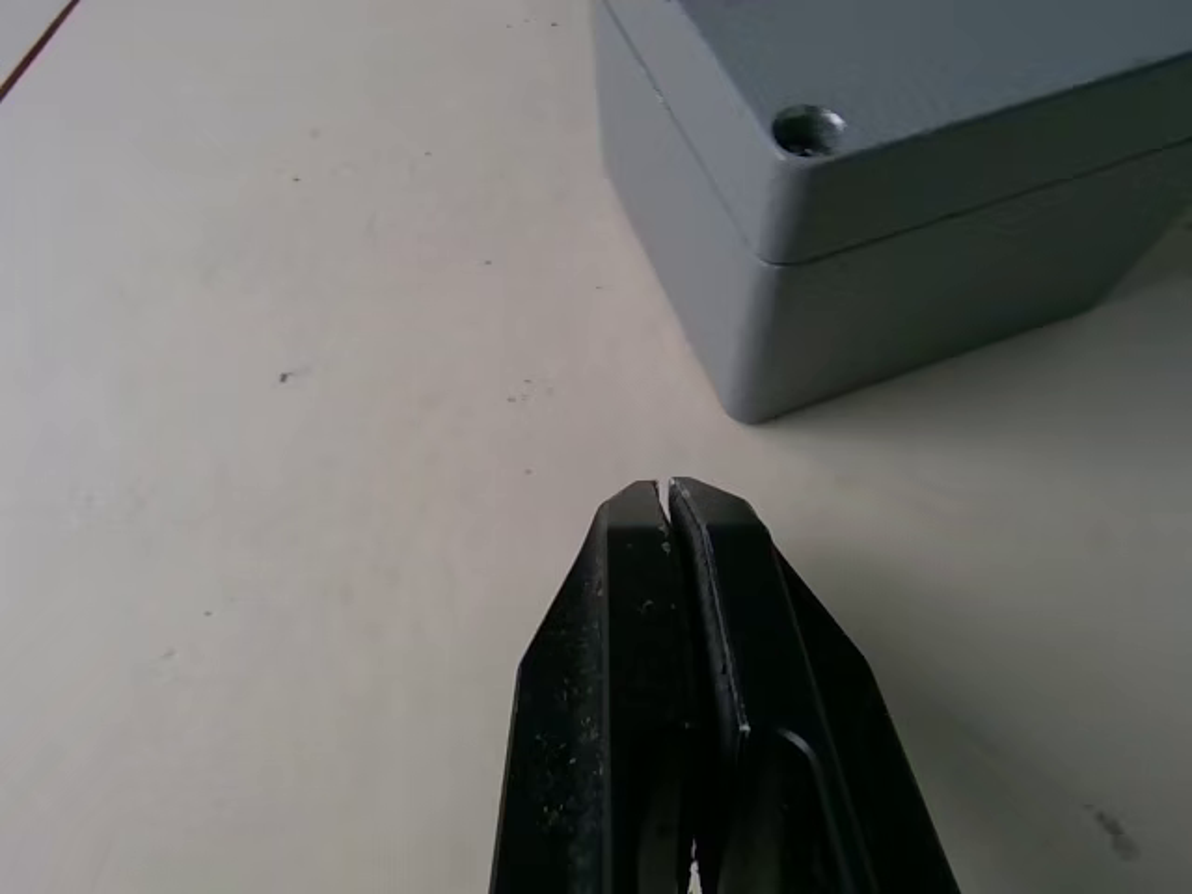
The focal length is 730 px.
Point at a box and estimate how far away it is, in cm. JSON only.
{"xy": [870, 187], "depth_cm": 7.7}
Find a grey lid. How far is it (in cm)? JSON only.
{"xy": [975, 103], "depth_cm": 7.3}
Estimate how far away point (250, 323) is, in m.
0.139
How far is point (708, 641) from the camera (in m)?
0.065
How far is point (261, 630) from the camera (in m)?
0.114
